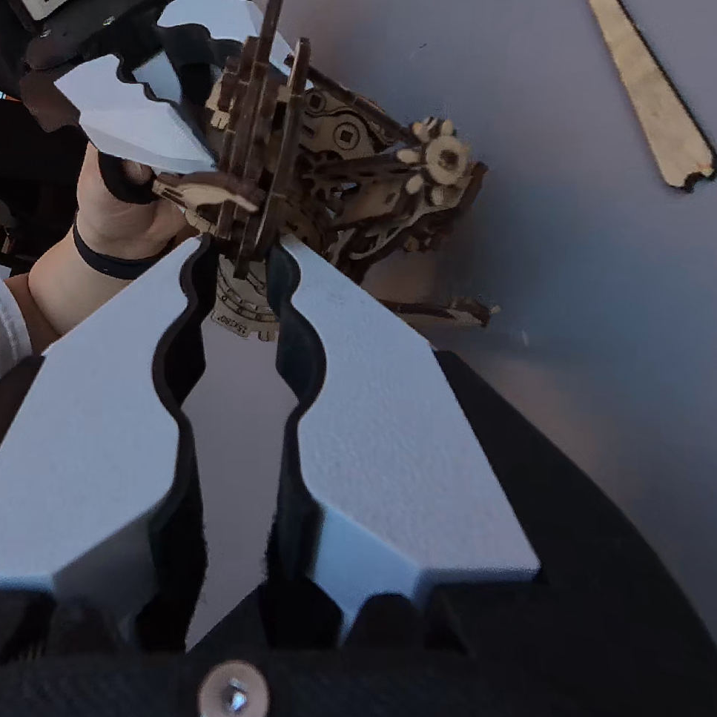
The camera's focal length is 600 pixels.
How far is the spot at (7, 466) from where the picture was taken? about 7.1 centimeters
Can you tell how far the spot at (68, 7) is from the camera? about 23.9 centimeters
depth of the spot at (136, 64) about 23.0 centimeters
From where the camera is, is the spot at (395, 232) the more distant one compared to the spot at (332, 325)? yes
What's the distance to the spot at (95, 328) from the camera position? about 9.4 centimeters
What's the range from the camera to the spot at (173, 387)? about 9.9 centimeters
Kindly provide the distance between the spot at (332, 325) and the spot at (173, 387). about 2.9 centimeters
